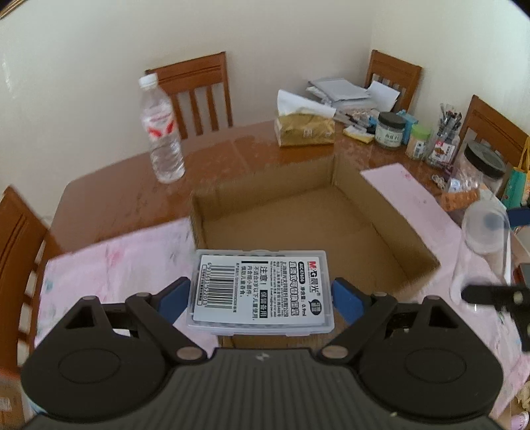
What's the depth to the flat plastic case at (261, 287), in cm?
around 14.0 centimeters

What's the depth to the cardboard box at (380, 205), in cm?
around 31.8 centimeters

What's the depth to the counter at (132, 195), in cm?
around 46.1 centimeters

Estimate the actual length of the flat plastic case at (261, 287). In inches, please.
around 3.2 inches

